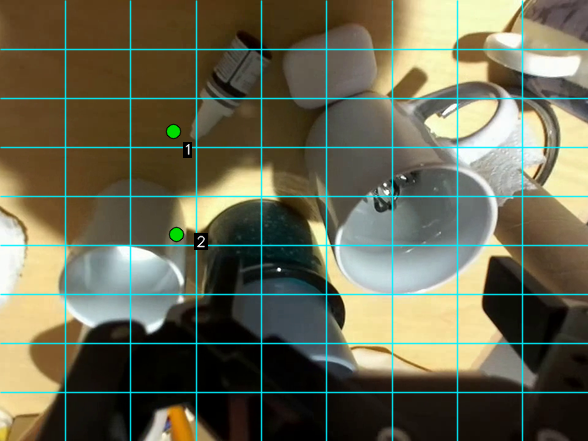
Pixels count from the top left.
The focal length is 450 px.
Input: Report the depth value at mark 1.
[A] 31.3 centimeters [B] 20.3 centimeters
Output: A
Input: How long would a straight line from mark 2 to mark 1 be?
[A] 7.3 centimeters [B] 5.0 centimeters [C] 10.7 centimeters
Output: A
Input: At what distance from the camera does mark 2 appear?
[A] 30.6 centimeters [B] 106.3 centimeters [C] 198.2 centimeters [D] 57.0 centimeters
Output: A
